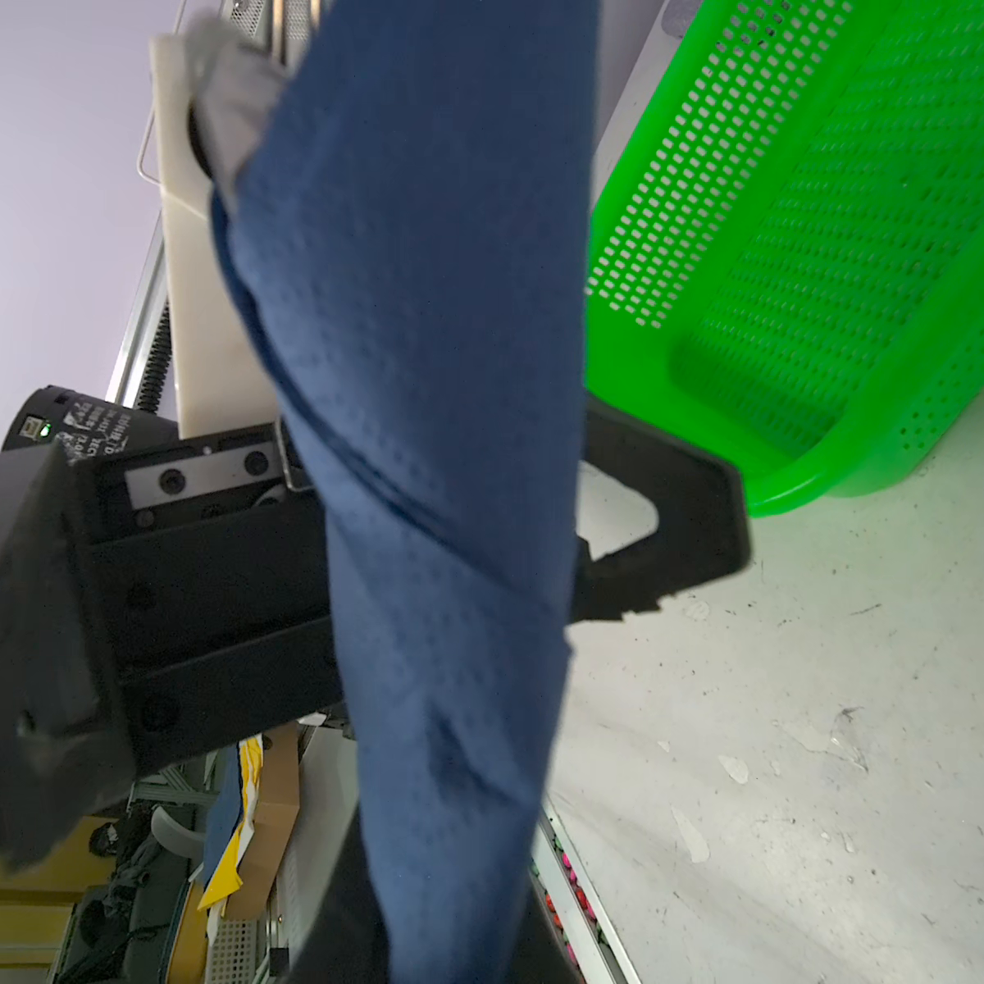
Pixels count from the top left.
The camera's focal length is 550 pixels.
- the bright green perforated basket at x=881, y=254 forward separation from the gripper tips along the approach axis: 10.3 in
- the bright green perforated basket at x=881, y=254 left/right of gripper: right
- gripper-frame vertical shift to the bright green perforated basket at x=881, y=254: 2.1 in up
